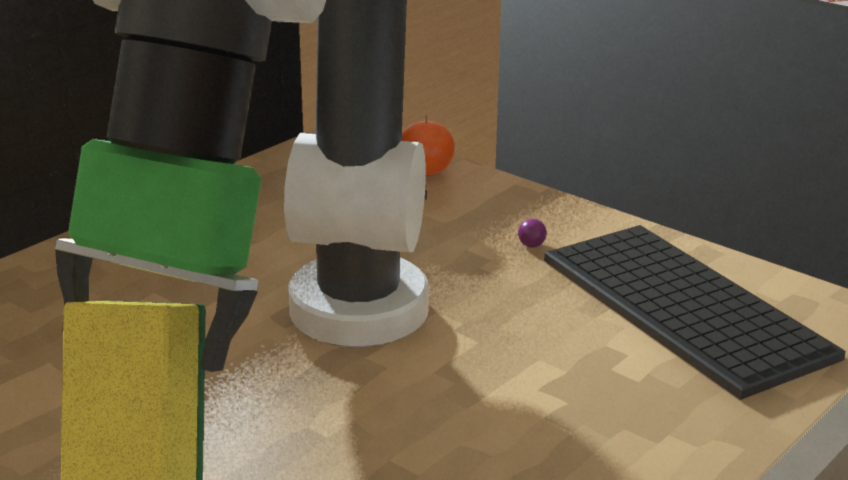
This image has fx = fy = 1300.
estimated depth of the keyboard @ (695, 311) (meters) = 1.27
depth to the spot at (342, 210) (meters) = 1.19
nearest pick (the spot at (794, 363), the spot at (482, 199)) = spot at (794, 363)
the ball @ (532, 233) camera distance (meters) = 1.40
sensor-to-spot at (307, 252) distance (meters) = 1.41
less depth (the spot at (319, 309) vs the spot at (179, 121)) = spot at (179, 121)
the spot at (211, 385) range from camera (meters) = 1.18
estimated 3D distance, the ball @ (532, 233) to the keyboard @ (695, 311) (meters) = 0.21
